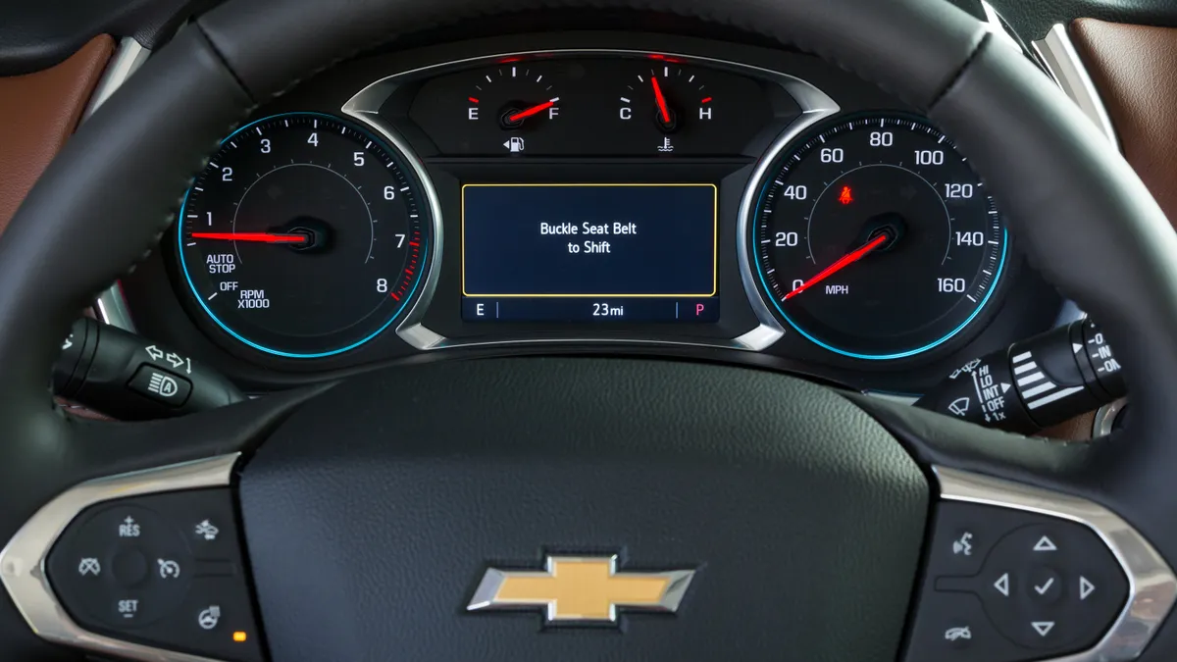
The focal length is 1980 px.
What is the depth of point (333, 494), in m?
0.468
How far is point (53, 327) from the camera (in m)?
0.466
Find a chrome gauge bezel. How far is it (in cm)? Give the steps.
Pixel: (789, 133)
Edges: (347, 116), (838, 109)
Apparent size = √((838 - 347)² + (116 - 109)²) = 491 px
Actual size ≈ 18.0 cm
Distance = focal length × actual size / apparent size = 1980 × 18.0 / 491 = 72.6 cm
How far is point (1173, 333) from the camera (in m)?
0.452
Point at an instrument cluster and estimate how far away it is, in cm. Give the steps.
Pixel: (589, 218)
Edges: (180, 218), (1006, 232)
Apparent size = √((1006 - 180)² + (232 - 218)²) = 826 px
Actual size ≈ 30.5 cm
Distance = focal length × actual size / apparent size = 1980 × 30.5 / 826 = 73.1 cm
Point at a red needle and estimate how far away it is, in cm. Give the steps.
Pixel: (253, 237)
Edges: (192, 234), (306, 239)
Apparent size = √((306 - 192)² + (239 - 234)²) = 114 px
Actual size ≈ 4.2 cm
Distance = focal length × actual size / apparent size = 1980 × 4.2 / 114 = 72.9 cm
